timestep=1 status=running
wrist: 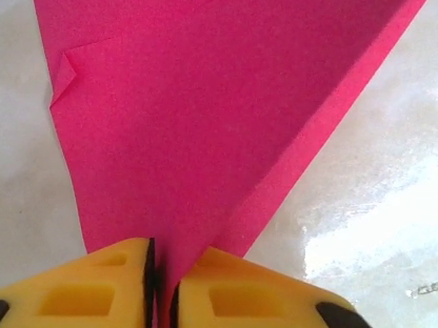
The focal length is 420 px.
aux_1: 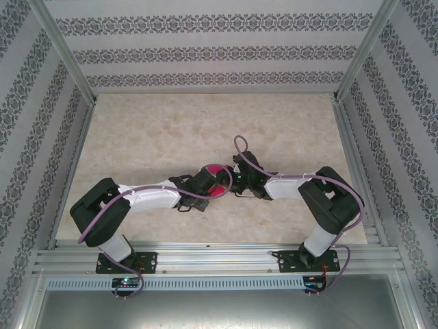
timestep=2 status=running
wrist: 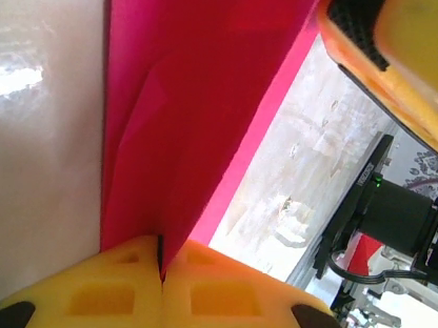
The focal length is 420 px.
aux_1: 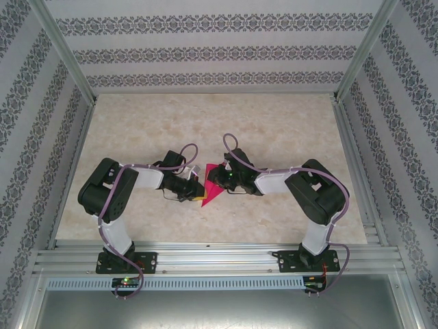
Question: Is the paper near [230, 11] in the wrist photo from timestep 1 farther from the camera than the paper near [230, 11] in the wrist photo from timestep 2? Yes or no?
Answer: Yes.

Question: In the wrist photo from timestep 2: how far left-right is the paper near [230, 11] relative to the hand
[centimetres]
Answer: 1 centimeter right.

